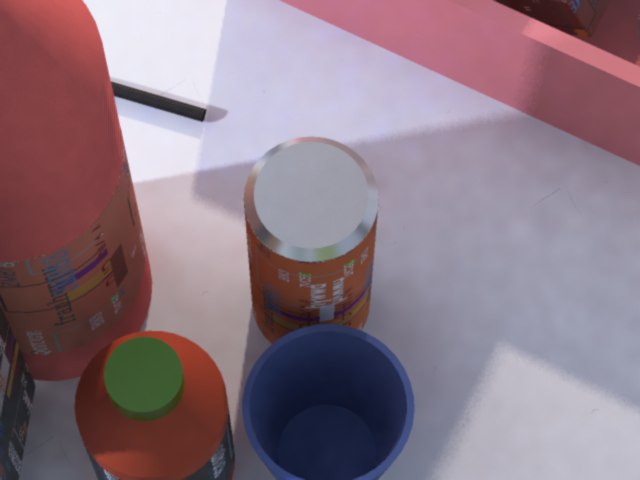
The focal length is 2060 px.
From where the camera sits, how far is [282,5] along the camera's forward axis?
98.5 centimetres

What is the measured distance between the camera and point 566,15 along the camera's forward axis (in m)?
0.931

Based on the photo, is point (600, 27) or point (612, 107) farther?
point (600, 27)

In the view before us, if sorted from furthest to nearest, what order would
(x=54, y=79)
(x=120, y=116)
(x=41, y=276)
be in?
(x=120, y=116) > (x=41, y=276) > (x=54, y=79)

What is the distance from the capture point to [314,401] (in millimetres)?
906

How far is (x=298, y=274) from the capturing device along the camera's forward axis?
0.815m

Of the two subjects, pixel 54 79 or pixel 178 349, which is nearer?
pixel 54 79

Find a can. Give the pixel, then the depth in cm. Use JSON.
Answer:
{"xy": [310, 236], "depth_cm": 80.0}

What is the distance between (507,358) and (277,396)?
0.113 metres

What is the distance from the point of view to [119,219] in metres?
0.808

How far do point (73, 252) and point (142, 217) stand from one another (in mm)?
161

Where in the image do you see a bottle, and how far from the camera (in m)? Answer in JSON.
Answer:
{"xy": [155, 411], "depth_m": 0.781}

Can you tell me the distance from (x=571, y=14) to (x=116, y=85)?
21.3 centimetres

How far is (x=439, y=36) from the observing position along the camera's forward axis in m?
0.937

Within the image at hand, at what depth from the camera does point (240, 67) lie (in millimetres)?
973

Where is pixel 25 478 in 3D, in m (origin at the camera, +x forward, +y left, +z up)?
(0.903, 0.129, -0.104)

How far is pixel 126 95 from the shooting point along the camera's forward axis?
0.961 m

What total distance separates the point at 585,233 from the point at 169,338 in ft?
0.730

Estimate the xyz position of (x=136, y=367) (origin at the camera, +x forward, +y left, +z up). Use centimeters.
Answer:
(78.5, 7.0, -4.9)
